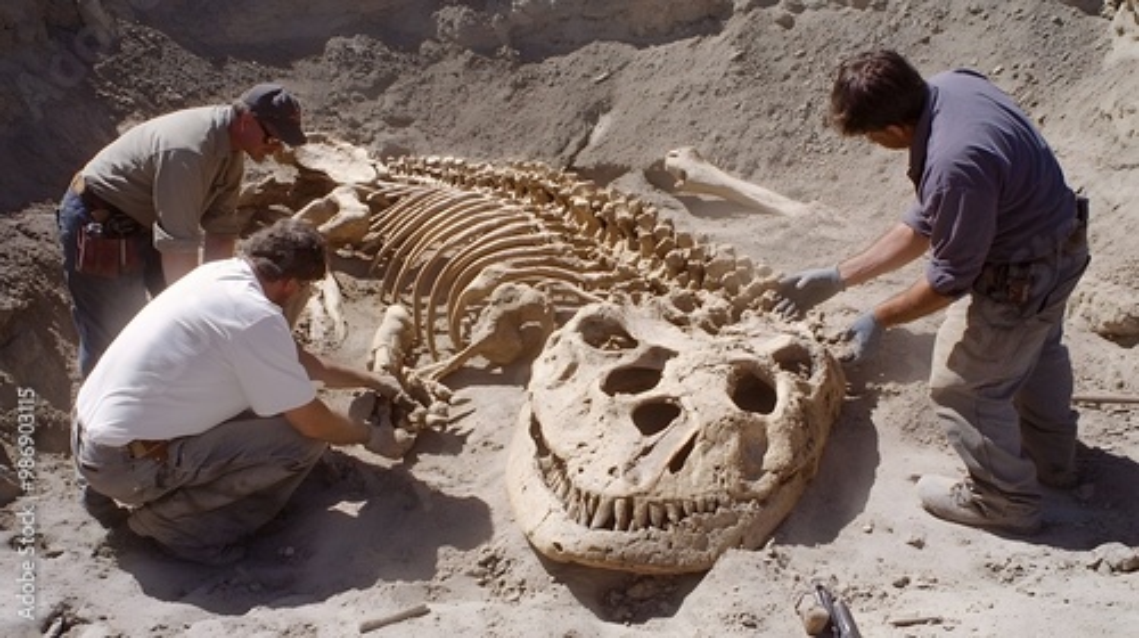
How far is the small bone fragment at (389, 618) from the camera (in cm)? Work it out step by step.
Opposite edges: (358, 629), (429, 607)
True size ≈ 27.3 cm
Size in pixels = sqrt((429 - 358)^2 + (629 - 607)^2) = 74 px
Focal length ≈ 1240 px
Depth = focal length * true size / size in pixels = 1240 * 27.3 / 74 = 457.5 cm
